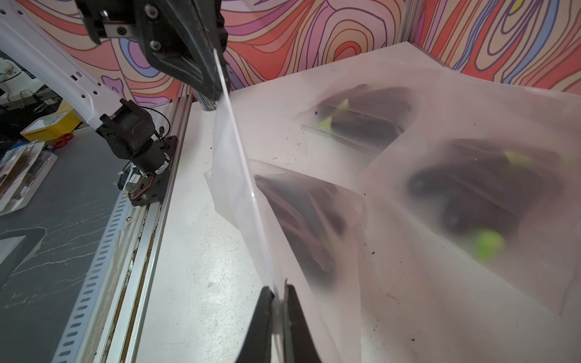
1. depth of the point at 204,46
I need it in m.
0.129 m.
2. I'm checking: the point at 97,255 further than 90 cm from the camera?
No.
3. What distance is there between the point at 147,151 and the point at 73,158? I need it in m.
0.354 m.
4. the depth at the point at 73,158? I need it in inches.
23.3 in.
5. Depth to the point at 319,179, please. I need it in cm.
38.8 cm.
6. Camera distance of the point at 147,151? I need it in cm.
43.8 cm.
